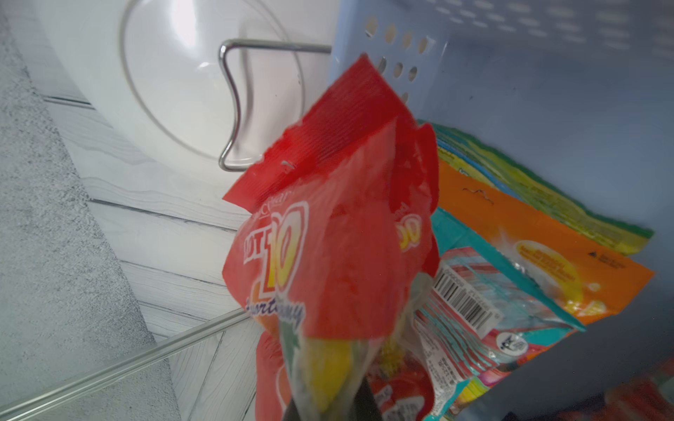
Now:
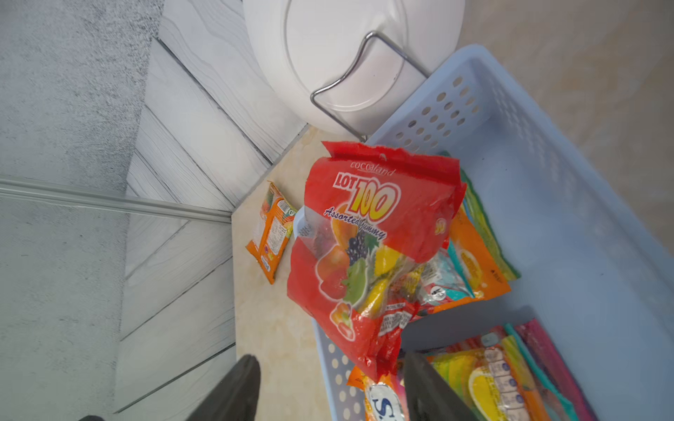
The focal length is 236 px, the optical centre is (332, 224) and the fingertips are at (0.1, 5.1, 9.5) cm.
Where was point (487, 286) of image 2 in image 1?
[601, 287]
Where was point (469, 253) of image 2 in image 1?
[533, 243]
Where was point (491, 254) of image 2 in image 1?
[572, 224]
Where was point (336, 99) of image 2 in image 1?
[256, 148]
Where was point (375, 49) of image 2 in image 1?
[255, 64]
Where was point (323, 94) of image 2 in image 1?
[236, 152]
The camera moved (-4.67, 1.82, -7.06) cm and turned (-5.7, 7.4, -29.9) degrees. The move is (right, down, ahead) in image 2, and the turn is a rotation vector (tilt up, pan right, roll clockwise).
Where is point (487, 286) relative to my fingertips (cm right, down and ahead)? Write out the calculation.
Same point in image 1: (601, 287)
Lens distortion: small
With the camera's turn undone = (601, 287) rotated by (5.7, -7.4, 29.9) degrees = (482, 357)
Shift in y = 357 − 286 = 71 px
Pixels from centre = 357 − 224 = 133 px
Depth = (focal length × move down − pixels from centre × move ahead) / shift = (236 × 1.82 − 133 × (-7.06)) / 71 = (429.52 − (-938.98)) / 71 = 1368.5 / 71 = 19.3 cm
Right of the camera ≈ 12.7 cm
Down from the camera ≈ 4.8 cm
Offset = (right, down, depth) − fingertips = (12.7, 4.8, 19.3) − (0.1, 5.1, 9.5) = (12.6, -0.3, 9.8) cm
Would the fingertips close on that exact spot? no
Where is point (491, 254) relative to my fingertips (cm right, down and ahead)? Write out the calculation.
Same point in image 1: (572, 224)
Lens distortion: small
With the camera's turn undone = (572, 224) rotated by (5.7, -7.4, 29.9) degrees = (493, 301)
Shift in y = 301 − 254 = 47 px
Pixels from centre = 301 − 224 = 77 px
Depth = (focal length × move down − pixels from centre × move ahead) / shift = (236 × 1.82 − 77 × (-7.06)) / 47 = (429.52 − (-543.62)) / 47 = 973.14 / 47 = 20.7 cm
Right of the camera = (x − centre x) × depth / focal length = (491 − 332) × 20.7 / 236 = 13.9 cm
Down from the camera = (y − centre y) × depth / focal length = (254 − 224) × 20.7 / 236 = 2.6 cm
Offset = (right, down, depth) − fingertips = (13.9, 2.6, 20.7) − (0.1, 5.1, 9.5) = (13.8, -2.5, 11.2) cm
Would the fingertips close on that exact spot? no
